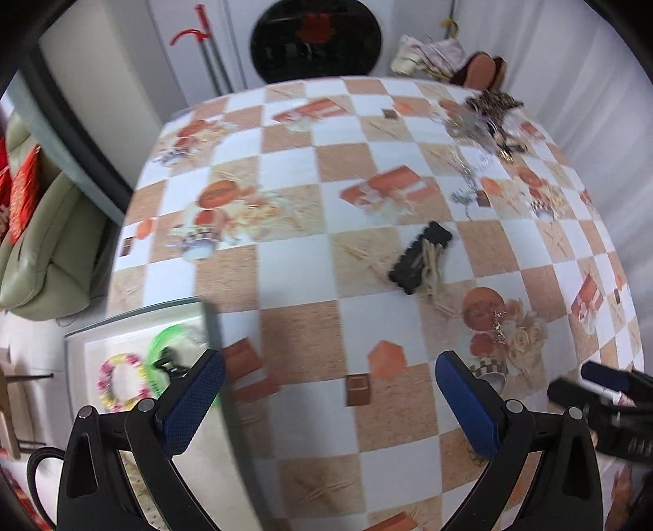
What's the depth to the spot at <347, 411> (cm)?
Approx. 17.5 centimetres

Now find how far the spot at <298, 267> is from the spot at <464, 286>. I need it in cm.
Approx. 15.3 centimetres

If you measured straight from the spot at <483, 424> to the spot at <347, 411> with a ruler, what would you get (cm)?
Approx. 13.2 centimetres

Which is farther away in this picture, the spot at <464, 286> or the spot at <449, 414>?
The spot at <464, 286>

Distance of the spot at <165, 242> from the lens (cm)?
Approx. 23.4 centimetres

Pick the farther one: the spot at <455, 297> or the spot at <483, 424>.
The spot at <455, 297>

Say whether the spot at <298, 267> is located less than 50 centimetres from the camera that shot this.
Yes

Length of the straight line joining the spot at <165, 242> and the spot at <449, 414> (cm)?
Approx. 32.6 centimetres

